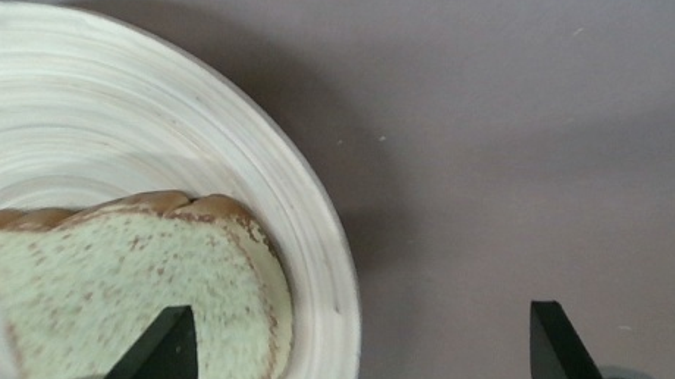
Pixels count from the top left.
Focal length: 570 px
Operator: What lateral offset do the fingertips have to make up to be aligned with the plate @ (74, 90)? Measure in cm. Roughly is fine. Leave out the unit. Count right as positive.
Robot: -13
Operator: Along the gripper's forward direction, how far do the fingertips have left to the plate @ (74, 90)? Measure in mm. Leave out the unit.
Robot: 93
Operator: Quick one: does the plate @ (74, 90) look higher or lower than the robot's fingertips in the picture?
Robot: higher
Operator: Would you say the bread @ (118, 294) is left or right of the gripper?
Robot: left
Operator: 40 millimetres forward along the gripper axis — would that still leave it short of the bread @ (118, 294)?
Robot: yes
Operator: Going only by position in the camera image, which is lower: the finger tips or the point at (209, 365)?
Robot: the point at (209, 365)
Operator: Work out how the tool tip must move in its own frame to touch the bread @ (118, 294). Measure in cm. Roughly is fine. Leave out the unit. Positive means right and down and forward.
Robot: -12, 4, 9
